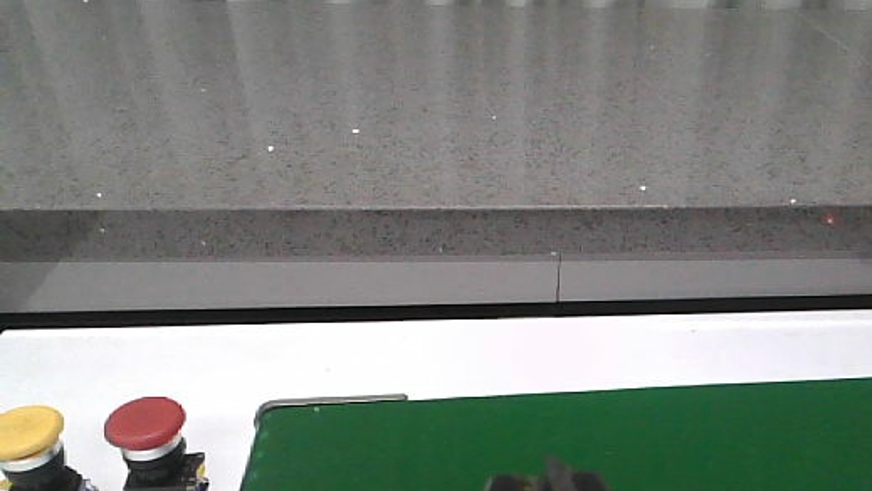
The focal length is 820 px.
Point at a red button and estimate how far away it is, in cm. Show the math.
Location: (147, 422)
Opposite edges: (106, 423), (182, 423)
Apparent size = 182 - 106 = 76 px
True size ~ 3.7 cm
Depth = focal length * true size / apparent size = 820 * 3.7 / 76 = 39.9 cm
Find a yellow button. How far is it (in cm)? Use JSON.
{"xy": [31, 427], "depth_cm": 41.8}
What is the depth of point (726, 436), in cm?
43.1
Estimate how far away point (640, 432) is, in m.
0.43
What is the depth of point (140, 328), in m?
0.62
